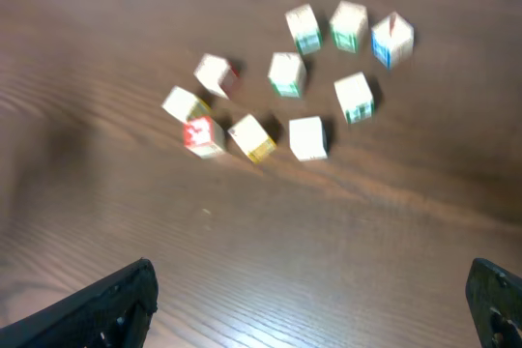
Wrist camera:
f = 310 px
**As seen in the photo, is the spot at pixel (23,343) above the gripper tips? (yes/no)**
no

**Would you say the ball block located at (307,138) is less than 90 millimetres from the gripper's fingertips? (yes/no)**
no

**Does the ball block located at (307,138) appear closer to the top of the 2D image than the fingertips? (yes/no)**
yes

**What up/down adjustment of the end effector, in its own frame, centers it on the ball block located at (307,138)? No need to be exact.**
2 centimetres down

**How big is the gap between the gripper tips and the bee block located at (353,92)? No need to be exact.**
23 centimetres

